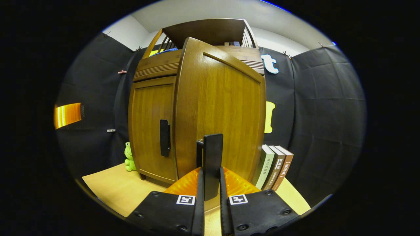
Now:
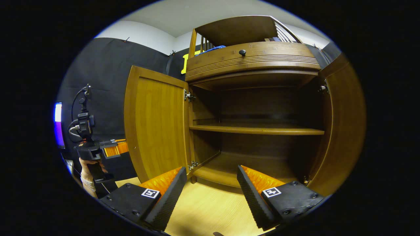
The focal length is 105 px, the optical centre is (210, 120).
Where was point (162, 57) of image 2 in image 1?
[127, 53]
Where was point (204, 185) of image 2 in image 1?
[152, 183]
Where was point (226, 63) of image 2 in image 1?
[169, 66]
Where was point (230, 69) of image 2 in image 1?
[169, 73]
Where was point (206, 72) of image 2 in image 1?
[150, 74]
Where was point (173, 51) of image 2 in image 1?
[139, 48]
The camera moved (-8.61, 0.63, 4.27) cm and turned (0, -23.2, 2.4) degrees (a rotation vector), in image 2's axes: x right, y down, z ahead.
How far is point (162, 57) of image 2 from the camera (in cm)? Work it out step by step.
In image 1: (127, 53)
Lens distortion: too large to triangulate
Estimated depth ≈ 101.4 cm
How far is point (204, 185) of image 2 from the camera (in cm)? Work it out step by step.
In image 1: (152, 183)
Lens distortion: too large to triangulate
Estimated depth ≈ 49.1 cm
